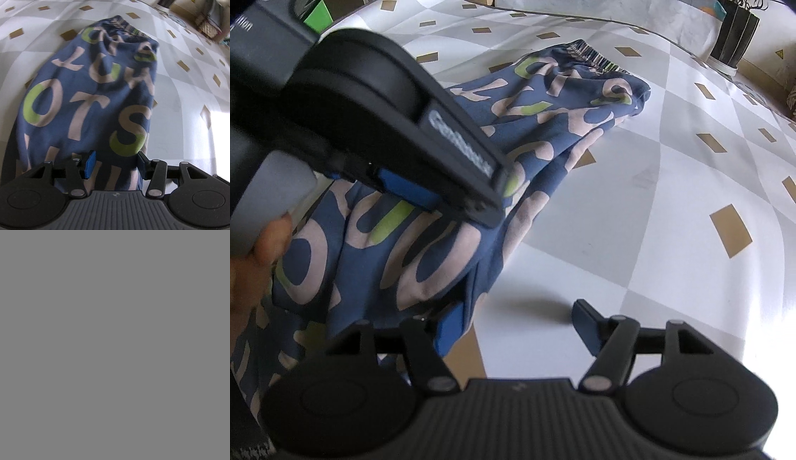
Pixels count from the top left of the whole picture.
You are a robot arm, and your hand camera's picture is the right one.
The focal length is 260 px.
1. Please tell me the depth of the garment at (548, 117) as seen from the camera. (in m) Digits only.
0.21
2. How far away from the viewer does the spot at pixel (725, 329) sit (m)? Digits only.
0.15
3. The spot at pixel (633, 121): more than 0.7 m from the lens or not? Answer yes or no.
no
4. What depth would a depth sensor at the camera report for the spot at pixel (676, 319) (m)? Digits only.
0.16
